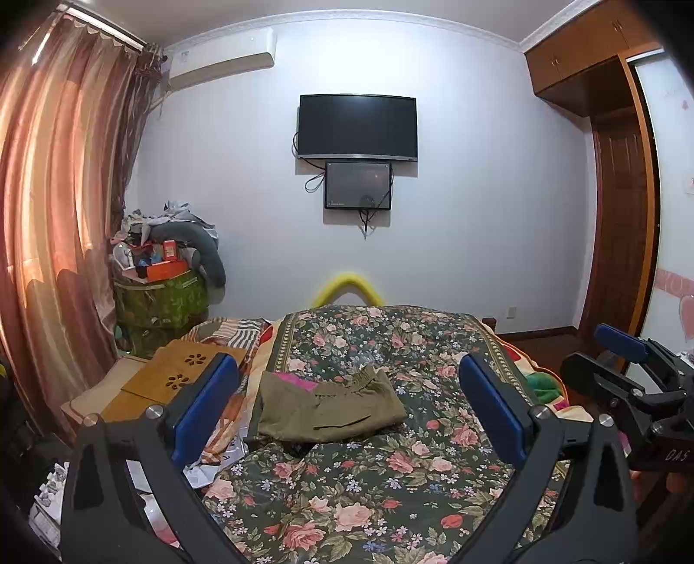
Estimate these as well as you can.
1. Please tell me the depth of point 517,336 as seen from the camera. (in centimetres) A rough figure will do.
186 centimetres.
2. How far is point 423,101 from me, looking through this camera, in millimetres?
1440 millimetres.
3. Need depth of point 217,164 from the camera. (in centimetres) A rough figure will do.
153 centimetres.
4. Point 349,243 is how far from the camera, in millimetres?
1680 millimetres.
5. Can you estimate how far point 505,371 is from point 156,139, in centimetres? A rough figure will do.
250 centimetres.
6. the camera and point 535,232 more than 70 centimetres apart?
Yes.
